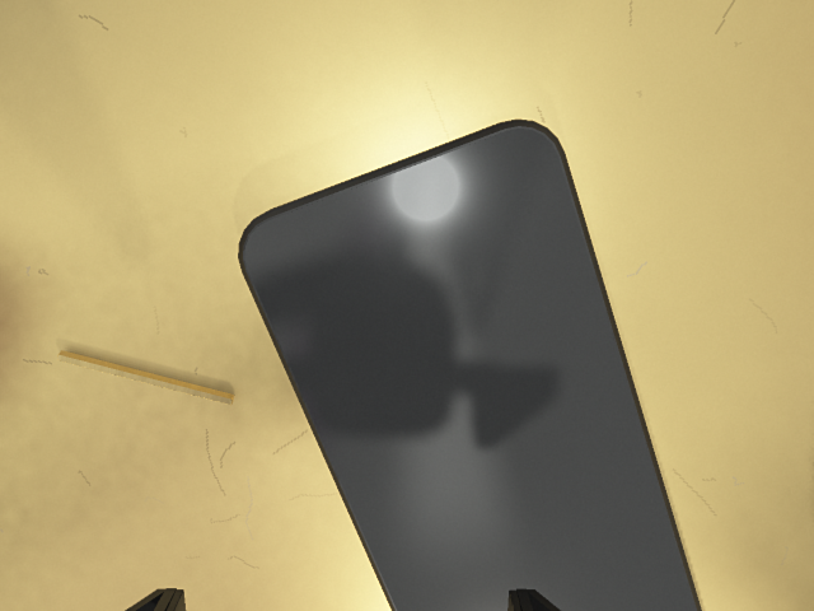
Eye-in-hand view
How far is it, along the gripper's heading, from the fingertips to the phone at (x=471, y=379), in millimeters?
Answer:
around 35 millimeters
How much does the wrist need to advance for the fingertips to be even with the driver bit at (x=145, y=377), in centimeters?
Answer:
around 4.2 centimeters
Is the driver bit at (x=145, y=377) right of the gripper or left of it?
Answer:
left
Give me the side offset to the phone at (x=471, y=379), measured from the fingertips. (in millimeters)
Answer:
27 millimeters right
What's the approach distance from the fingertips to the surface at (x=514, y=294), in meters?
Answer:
around 0.036 meters
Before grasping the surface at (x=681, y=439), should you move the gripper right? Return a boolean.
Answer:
true
